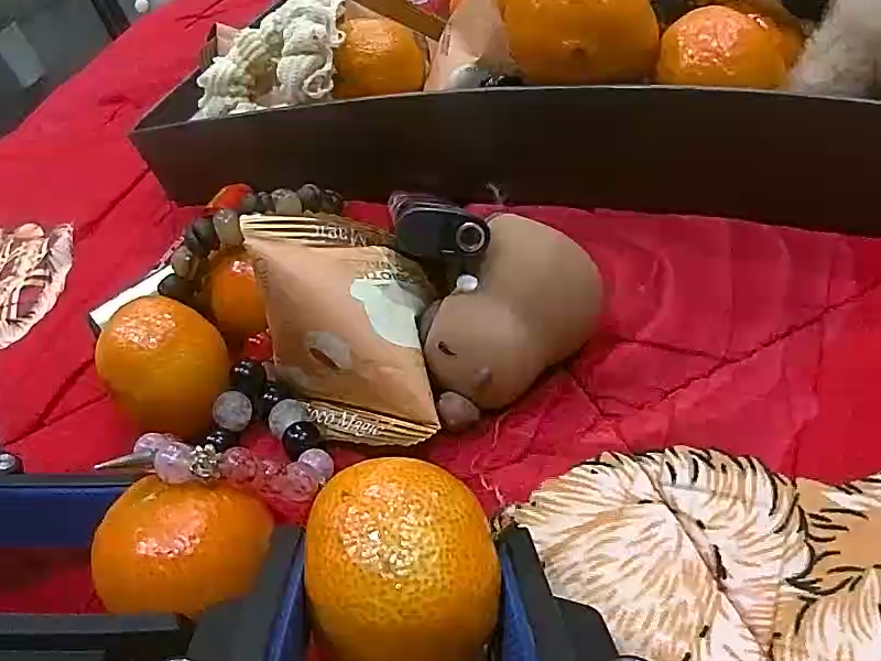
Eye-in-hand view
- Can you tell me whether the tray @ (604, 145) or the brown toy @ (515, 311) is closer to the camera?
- the brown toy
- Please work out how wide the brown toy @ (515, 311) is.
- around 2.8 cm
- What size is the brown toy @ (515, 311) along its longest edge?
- around 4.8 cm
